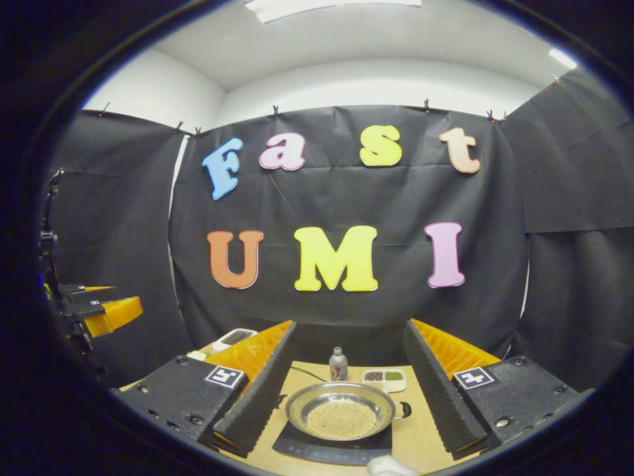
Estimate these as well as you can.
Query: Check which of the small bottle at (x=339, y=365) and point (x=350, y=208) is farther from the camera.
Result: point (x=350, y=208)
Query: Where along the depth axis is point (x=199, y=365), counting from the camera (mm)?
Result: ~69 mm
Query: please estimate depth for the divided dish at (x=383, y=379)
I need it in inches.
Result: ~23.1 in
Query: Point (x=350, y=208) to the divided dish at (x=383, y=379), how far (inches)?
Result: ~30.9 in
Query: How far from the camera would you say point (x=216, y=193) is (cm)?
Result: ~109.2 cm
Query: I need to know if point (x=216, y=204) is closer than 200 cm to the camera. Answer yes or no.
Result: yes
